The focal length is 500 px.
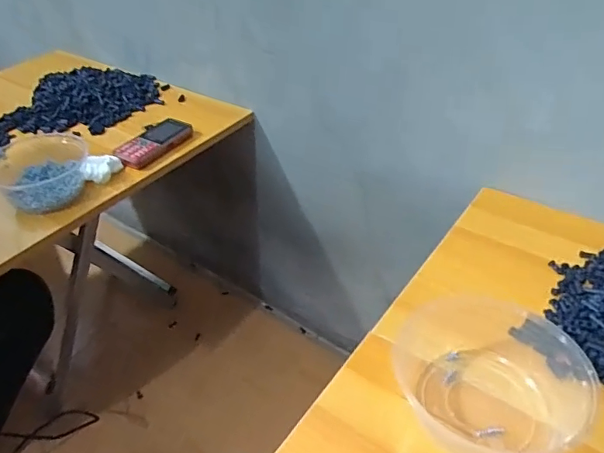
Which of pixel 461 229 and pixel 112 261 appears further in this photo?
pixel 112 261

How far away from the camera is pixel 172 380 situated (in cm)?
100.0

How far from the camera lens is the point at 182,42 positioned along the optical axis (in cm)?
85.6

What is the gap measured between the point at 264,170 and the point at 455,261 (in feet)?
1.46

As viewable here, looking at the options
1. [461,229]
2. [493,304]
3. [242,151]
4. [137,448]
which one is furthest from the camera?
[242,151]

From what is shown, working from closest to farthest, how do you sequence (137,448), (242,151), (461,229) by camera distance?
1. (461,229)
2. (137,448)
3. (242,151)

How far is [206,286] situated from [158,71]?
18.96 inches

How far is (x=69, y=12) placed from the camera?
927 millimetres

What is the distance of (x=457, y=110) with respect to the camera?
2.215 feet

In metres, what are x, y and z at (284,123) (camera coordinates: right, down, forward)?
(-0.031, -0.171, 0.832)

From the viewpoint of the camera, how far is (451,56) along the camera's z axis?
2.122ft

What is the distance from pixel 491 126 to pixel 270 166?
37.9 centimetres

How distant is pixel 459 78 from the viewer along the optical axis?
25.89 inches

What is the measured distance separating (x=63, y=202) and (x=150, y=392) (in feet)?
1.60

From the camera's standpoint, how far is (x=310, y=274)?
0.96 meters

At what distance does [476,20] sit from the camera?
0.62 metres

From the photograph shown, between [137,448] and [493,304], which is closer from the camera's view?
[493,304]

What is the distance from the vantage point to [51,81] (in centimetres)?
93.6

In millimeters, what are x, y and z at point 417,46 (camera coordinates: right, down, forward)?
(147, -230, 658)

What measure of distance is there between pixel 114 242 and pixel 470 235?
3.449 feet

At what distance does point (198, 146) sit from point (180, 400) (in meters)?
0.51

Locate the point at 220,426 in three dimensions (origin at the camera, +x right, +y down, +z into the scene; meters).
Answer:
(-0.155, 0.378, 0.931)
